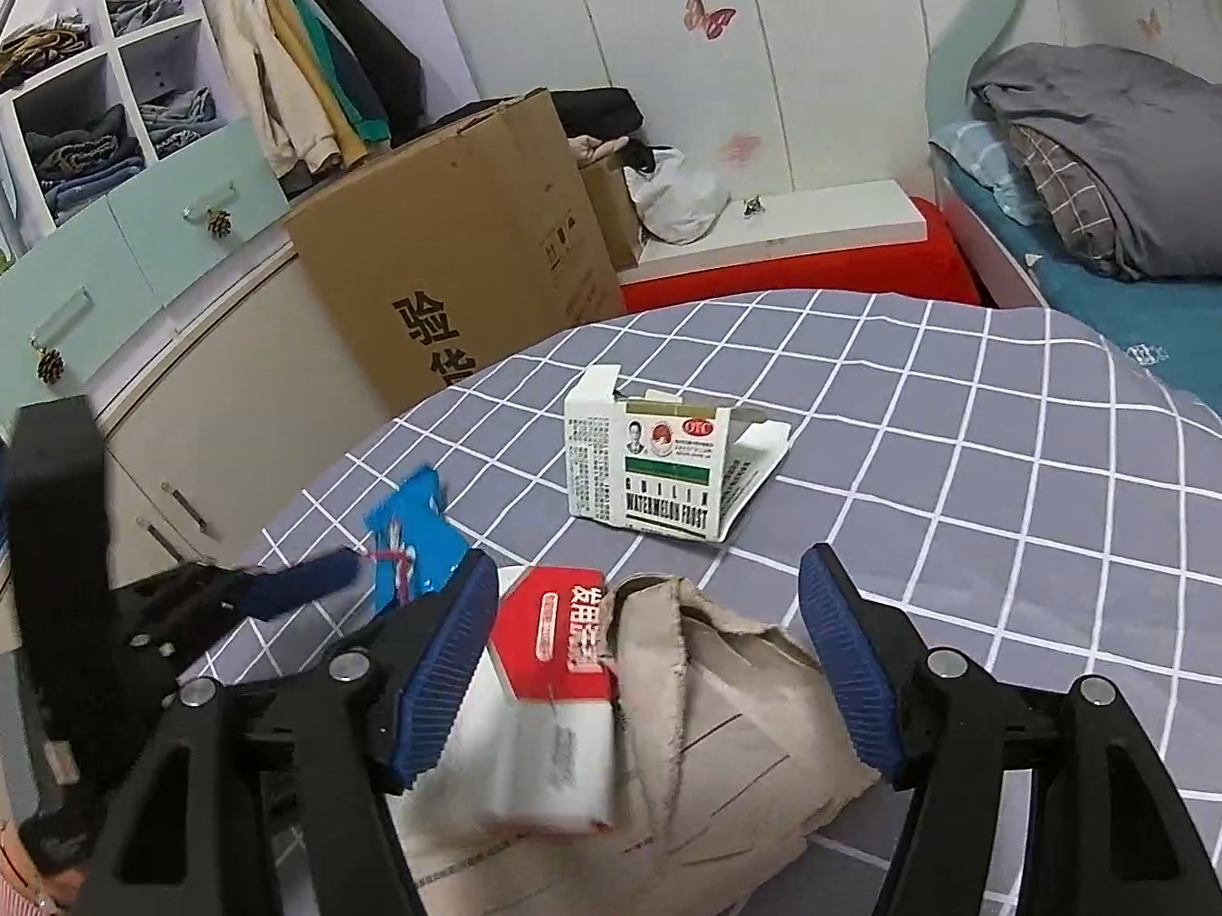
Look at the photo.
Compute the depth of the grey checked cloth at (1060, 518) in camera coordinates. No need to be exact. 6 inches.
Compute the real length of the yellow-and-white cardboard box at (668, 464). No need to be exact. Roughly 3 inches.
From this vantage point, how far off is the yellow-and-white cardboard box at (668, 464)? No need to be exact. Depth: 7 inches.
